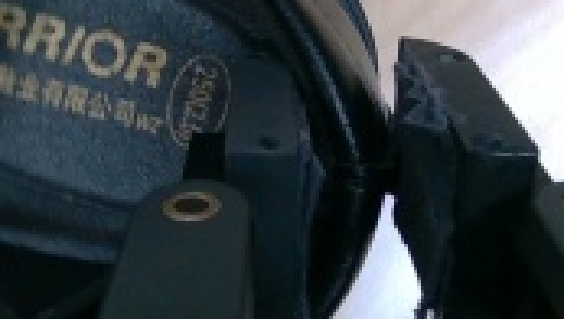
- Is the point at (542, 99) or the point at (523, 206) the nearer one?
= point at (523, 206)
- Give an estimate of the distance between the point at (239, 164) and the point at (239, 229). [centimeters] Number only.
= 1.1
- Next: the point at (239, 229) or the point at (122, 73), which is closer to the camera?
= point at (239, 229)
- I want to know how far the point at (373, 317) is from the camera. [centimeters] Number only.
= 21.5
